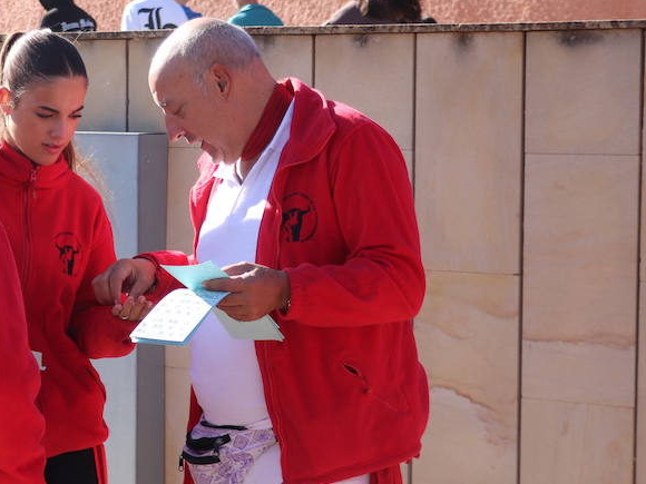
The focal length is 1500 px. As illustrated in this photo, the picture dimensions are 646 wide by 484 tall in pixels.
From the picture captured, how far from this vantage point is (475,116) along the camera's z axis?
391cm

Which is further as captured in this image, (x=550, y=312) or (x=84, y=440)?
(x=550, y=312)

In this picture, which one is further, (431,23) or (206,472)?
(431,23)

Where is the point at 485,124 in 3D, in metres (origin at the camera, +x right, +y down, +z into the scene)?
(0.41, -0.30, 3.90)

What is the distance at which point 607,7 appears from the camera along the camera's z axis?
8.61 m

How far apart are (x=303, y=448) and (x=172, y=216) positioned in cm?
152

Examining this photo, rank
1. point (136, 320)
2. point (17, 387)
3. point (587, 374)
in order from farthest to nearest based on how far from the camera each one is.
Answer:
point (587, 374)
point (136, 320)
point (17, 387)

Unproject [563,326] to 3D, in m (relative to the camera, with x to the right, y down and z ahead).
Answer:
(0.60, 0.21, 3.87)

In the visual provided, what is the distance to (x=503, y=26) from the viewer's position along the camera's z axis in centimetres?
386

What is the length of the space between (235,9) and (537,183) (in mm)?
6316

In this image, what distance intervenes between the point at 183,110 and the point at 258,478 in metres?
0.74

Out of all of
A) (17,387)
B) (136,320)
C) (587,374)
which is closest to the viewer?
(17,387)

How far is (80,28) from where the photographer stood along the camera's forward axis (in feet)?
25.0

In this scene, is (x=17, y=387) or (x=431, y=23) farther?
(x=431, y=23)

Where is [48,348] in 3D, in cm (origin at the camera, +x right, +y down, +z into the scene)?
(-56, 22, 301)

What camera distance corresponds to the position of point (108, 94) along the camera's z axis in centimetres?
431

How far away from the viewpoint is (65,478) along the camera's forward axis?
300cm

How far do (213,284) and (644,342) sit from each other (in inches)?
56.6

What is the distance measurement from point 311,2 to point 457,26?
5.86 metres

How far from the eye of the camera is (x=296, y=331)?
2.92 m

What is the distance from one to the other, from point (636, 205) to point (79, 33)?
1.70m

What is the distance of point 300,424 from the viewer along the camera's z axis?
2.88 meters

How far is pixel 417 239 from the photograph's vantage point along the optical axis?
9.55 feet
